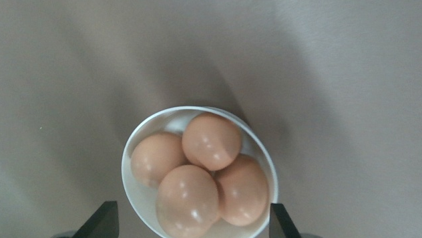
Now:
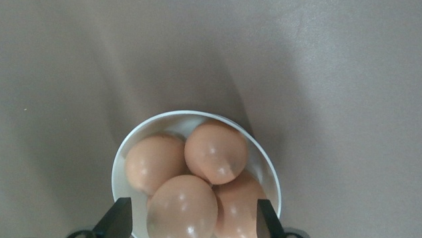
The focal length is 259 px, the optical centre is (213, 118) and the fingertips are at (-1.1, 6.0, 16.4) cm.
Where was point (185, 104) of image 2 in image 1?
[180, 101]
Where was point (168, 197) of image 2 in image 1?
[170, 187]
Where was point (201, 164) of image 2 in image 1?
[197, 153]
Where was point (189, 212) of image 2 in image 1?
[190, 199]
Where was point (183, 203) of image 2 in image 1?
[185, 191]
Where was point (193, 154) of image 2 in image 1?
[189, 146]
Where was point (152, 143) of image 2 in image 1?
[153, 140]
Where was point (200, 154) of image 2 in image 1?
[195, 144]
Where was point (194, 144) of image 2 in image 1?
[189, 136]
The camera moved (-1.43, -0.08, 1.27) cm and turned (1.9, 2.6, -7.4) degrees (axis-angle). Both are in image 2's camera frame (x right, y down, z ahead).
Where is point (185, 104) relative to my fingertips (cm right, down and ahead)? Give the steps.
In image 1: (180, 101)
Lens distortion: small
Without the rotation = (180, 101) rotated by (-1.9, -2.6, 7.4) degrees = (170, 105)
Shift in x = 170 - 185 = -15 px
Pixels from centre = 170 - 213 = -43 px
Depth = (focal length × move right - pixels from centre × move ahead) / shift = (259 × (-1.43) - (-43) × 1.27) / (-15) = (-370.37 - (-54.61)) / (-15) = -315.76 / (-15) = 21.1 cm
Right of the camera = (x - centre x) × depth / focal length = (185 - 213) × 21.1 / 259 = -2.3 cm
Down from the camera = (y - centre y) × depth / focal length = (104 - 118) × 21.1 / 259 = -1.1 cm
Offset = (right, down, depth) - fingertips = (-2.3, -1.1, 21.1) - (-1.1, 6.0, 16.4) = (-1.2, -7.1, 4.7) cm
Between the fingers? no
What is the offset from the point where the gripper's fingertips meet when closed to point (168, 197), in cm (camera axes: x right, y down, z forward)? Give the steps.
In image 1: (170, 187)
Lens distortion: small
Without the rotation = (170, 187) rotated by (-1.9, -2.6, 7.4) degrees = (148, 190)
Shift in x = 148 - 168 = -20 px
Pixels from centre = 148 - 213 = -65 px
Depth = (focal length × move right - pixels from centre × move ahead) / shift = (259 × (-1.43) - (-65) × 1.27) / (-20) = (-370.37 - (-82.55)) / (-20) = -287.82 / (-20) = 14.4 cm
Right of the camera = (x - centre x) × depth / focal length = (168 - 213) × 14.4 / 259 = -2.5 cm
Down from the camera = (y - centre y) × depth / focal length = (197 - 118) × 14.4 / 259 = 4.4 cm
Offset = (right, down, depth) - fingertips = (-2.5, 4.4, 14.4) - (-1.1, 6.0, 16.4) = (-1.4, -1.6, -2.0) cm
Between the fingers? maybe
